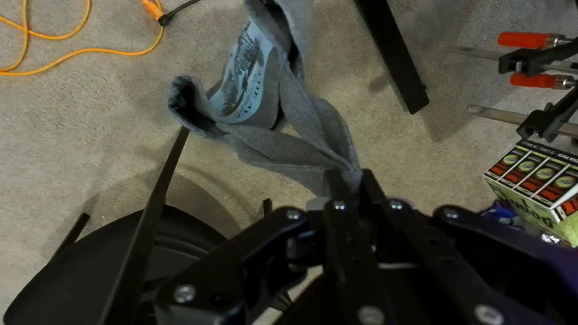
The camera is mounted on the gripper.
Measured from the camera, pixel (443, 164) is 1363 millimetres away.
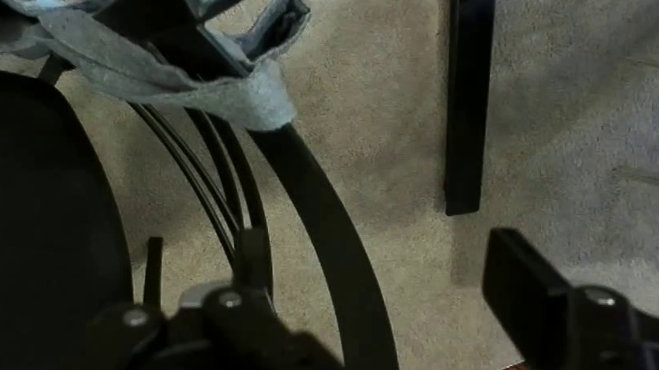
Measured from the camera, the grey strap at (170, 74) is 261 millimetres away.
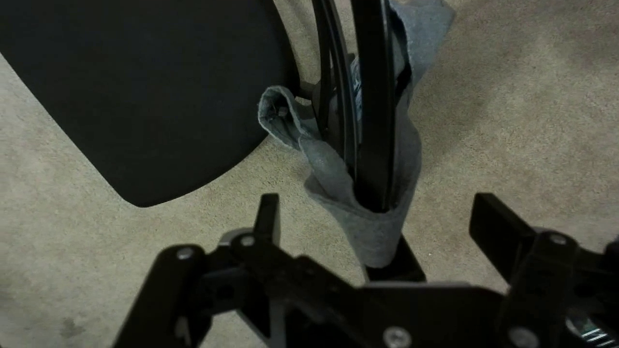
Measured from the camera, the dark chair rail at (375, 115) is 158 millimetres away.
